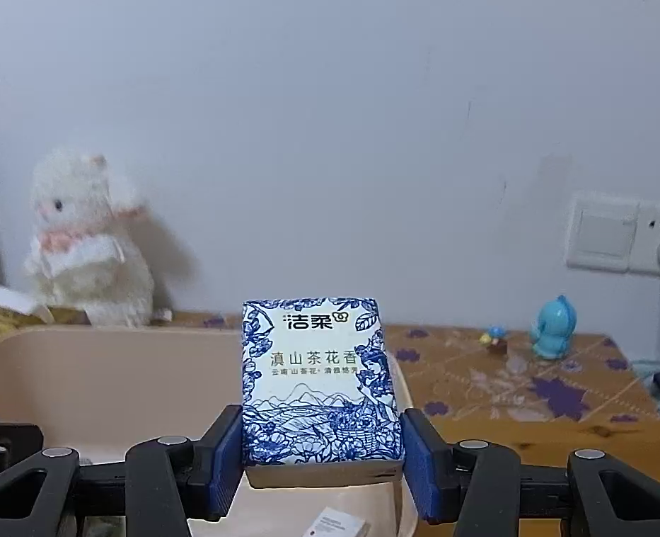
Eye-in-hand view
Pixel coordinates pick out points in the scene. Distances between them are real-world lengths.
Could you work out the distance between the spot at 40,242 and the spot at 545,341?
60.3 centimeters
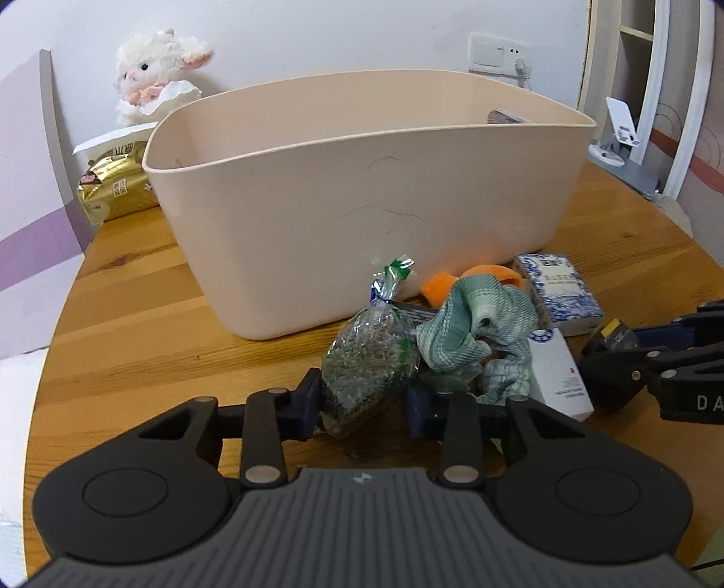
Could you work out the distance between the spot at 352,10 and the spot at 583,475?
66.4 centimeters
